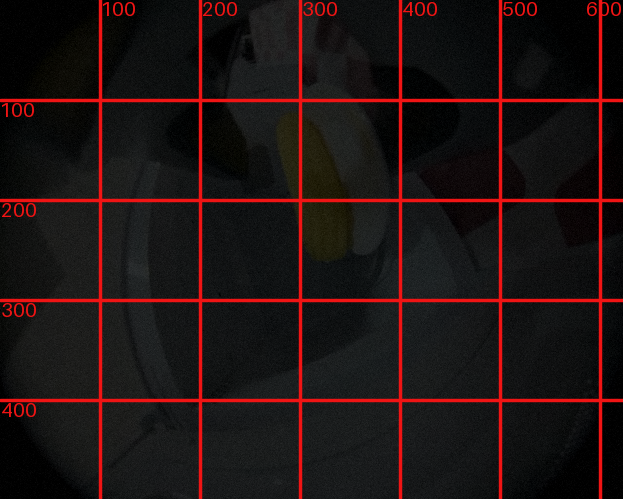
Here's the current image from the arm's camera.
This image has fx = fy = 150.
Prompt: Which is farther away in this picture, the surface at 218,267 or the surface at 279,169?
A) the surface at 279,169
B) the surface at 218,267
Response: A)

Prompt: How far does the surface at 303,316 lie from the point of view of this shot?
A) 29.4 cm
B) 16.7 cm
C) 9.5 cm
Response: A)

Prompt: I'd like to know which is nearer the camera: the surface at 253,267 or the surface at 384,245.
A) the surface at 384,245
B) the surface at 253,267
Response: A)

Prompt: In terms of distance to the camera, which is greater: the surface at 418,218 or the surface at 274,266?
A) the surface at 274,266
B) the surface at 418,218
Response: A)

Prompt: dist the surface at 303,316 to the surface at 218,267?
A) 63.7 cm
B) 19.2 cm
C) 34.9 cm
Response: B)

